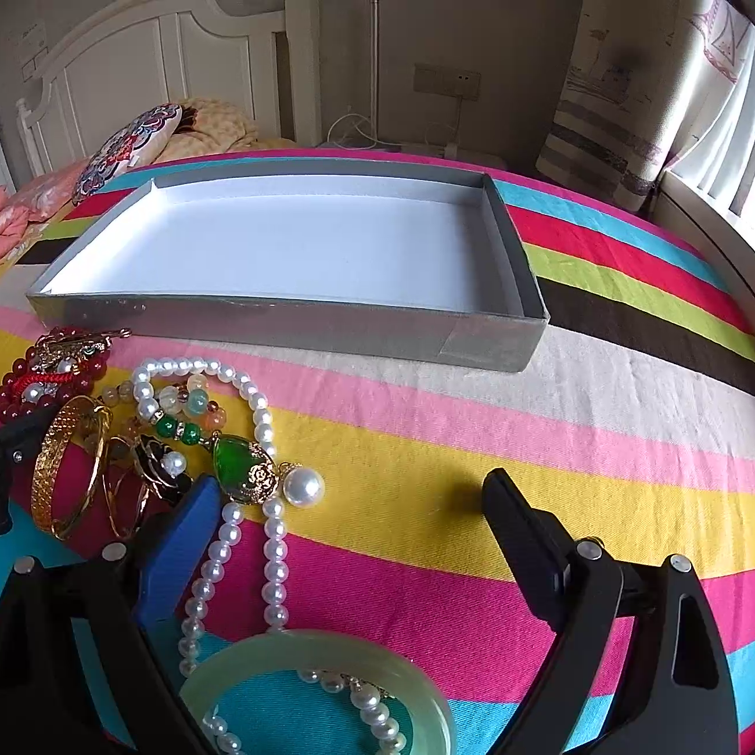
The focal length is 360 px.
Suppose the green pendant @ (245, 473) and a cup placed at the exact middle of the image trade positions. Which way does the cup travel, left or right? left
If I pad the canvas so the green pendant ends up centred, which side needs no padding, left or right? right
